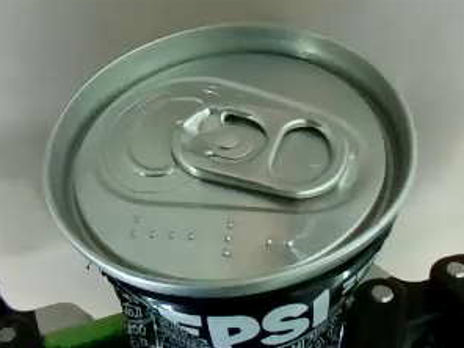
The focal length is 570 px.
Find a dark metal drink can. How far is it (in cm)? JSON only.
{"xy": [229, 171], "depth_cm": 9.3}
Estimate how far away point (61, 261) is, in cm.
15.3
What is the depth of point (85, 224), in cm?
9.2
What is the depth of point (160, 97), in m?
0.10
